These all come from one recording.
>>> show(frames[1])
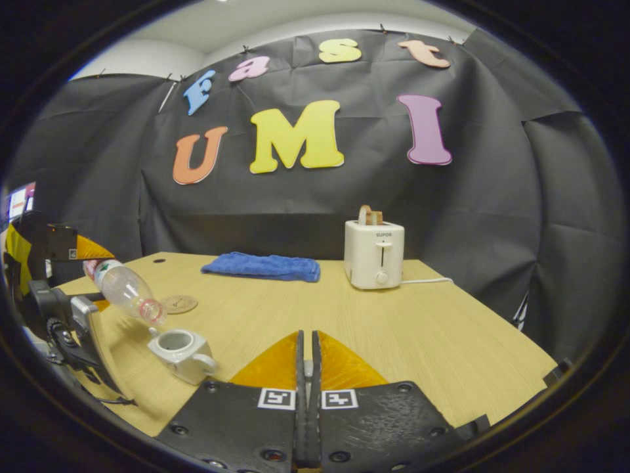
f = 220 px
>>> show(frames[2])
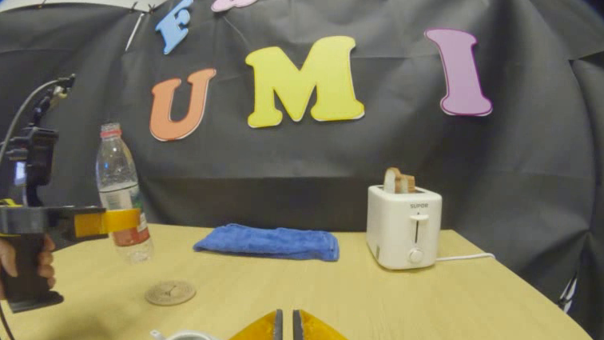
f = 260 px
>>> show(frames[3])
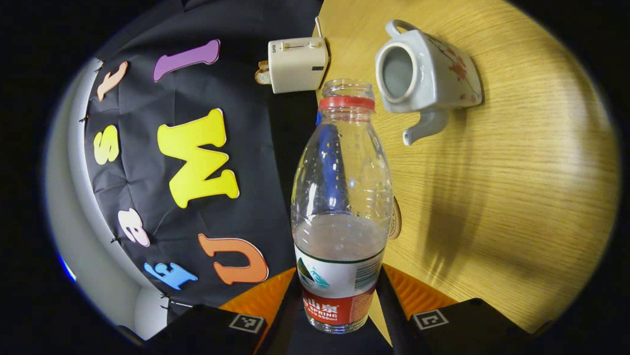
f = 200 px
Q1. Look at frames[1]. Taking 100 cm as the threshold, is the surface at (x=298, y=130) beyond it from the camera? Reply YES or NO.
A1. NO.

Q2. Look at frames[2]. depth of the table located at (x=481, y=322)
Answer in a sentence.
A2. The depth is 22.3 cm.

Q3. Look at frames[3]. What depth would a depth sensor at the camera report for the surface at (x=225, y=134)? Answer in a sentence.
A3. I'd say 66.4 cm.

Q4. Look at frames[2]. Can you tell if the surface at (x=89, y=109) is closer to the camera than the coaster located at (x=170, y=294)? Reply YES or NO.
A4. NO.

